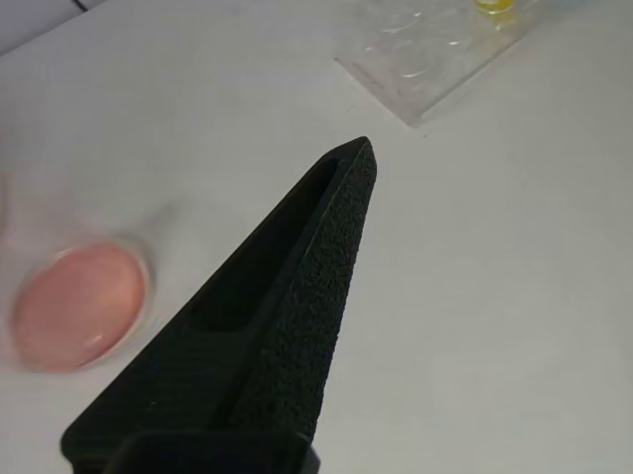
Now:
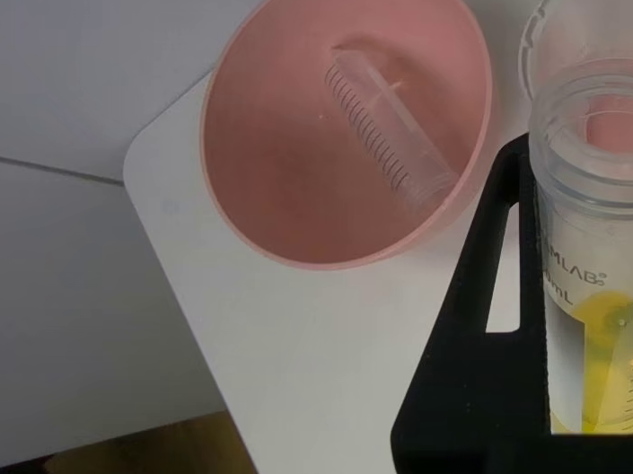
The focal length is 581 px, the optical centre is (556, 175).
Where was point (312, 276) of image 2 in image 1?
out of view
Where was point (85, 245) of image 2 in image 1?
out of view
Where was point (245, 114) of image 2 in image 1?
out of view
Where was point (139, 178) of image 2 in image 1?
out of view
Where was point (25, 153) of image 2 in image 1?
out of view
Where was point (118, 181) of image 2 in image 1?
out of view
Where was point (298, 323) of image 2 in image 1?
out of view
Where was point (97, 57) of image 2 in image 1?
out of view
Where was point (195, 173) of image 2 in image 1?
out of view
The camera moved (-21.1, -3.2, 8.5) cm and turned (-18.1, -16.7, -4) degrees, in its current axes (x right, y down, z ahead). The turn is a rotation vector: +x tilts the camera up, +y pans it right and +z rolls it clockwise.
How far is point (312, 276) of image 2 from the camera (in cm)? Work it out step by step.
Same point in image 1: out of view, so can't triangulate
Depth by eye ≈ 34.5 cm
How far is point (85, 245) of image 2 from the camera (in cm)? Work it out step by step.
Same point in image 1: out of view, so can't triangulate
Depth by eye ≈ 43.2 cm
